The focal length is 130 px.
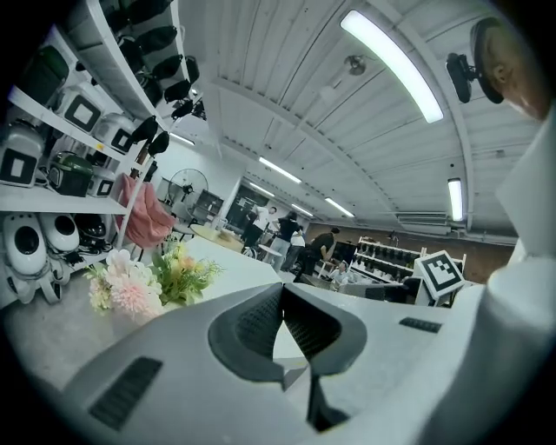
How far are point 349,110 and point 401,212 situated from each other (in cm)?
297.2

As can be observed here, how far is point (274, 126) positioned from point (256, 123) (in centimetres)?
43.5

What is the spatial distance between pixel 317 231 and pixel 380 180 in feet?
10.108

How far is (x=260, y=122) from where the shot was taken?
2.317 metres

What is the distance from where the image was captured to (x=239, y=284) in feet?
1.644

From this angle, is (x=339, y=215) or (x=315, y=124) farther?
(x=339, y=215)

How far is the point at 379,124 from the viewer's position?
4.294 feet

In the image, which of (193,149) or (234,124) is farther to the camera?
(193,149)

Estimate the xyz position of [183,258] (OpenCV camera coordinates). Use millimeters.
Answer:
(-216, 86, 252)

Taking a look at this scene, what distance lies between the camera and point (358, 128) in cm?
155.6

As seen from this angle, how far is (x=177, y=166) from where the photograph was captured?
11.936ft

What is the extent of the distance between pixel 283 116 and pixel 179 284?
2.392 m

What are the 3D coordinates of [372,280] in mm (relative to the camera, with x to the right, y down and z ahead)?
(2494, 1607, 2912)

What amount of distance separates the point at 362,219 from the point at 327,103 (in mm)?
3981

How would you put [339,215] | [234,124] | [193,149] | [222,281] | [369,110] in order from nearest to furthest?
1. [222,281]
2. [369,110]
3. [234,124]
4. [193,149]
5. [339,215]

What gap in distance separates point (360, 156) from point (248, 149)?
300.0 cm

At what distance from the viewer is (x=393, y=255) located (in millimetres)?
2701

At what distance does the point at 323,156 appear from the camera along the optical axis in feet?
8.462

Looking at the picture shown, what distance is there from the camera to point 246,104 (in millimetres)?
1940

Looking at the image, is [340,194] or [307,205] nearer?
[340,194]

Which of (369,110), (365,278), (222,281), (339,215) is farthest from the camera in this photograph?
(339,215)

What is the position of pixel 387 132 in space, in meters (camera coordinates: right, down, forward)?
(1.534, -1.256, 1.341)

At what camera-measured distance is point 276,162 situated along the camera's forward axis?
12.138ft
